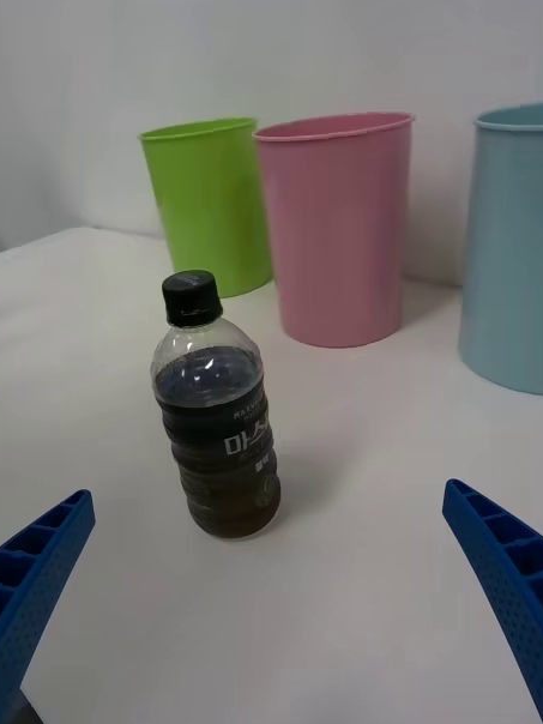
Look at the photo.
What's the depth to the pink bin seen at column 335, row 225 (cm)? It's about 45.3cm away.
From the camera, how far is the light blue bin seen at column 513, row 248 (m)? It's about 0.375m away.
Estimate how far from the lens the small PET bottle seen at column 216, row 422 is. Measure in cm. Around 26.9cm.
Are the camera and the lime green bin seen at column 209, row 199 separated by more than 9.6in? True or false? True.
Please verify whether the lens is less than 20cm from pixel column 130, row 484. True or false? False.
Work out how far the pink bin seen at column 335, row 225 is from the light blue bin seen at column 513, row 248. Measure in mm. Close to 158mm.
